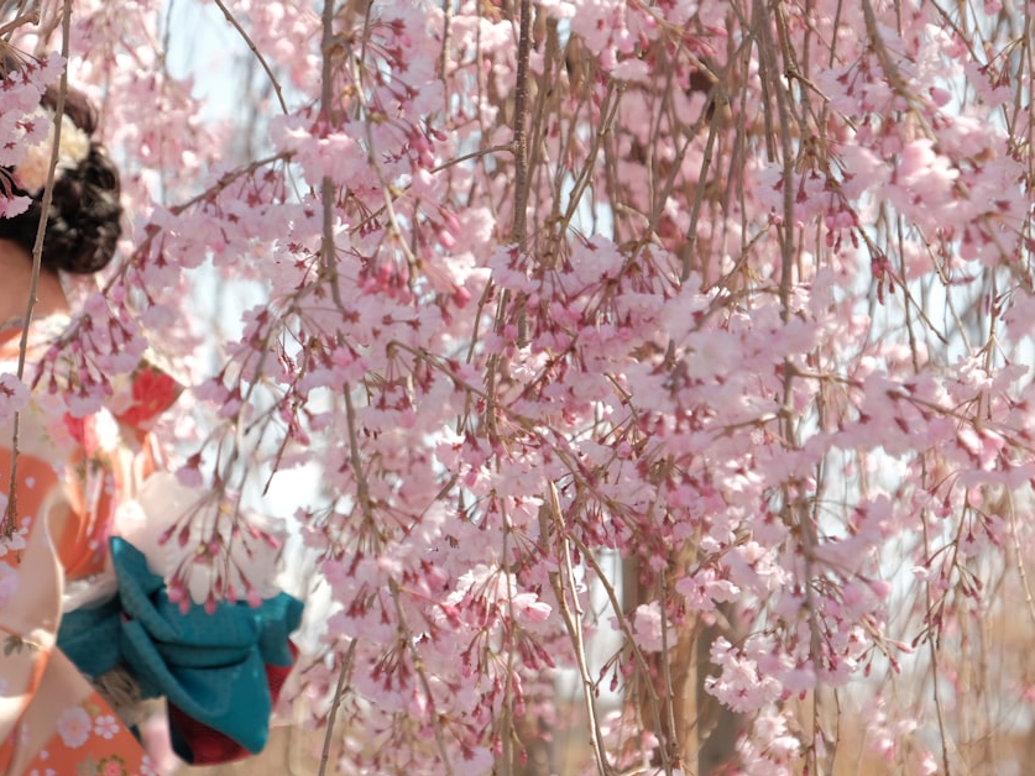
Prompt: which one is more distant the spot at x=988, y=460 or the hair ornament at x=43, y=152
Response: The hair ornament at x=43, y=152.

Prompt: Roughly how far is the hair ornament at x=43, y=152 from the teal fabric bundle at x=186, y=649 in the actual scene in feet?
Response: 1.8 ft.

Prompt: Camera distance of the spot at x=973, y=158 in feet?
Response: 5.7 ft.

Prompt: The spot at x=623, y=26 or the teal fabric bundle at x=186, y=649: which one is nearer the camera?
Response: The spot at x=623, y=26.

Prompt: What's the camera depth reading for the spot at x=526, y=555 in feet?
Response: 6.4 ft.

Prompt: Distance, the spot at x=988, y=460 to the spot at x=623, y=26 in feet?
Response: 1.5 ft.

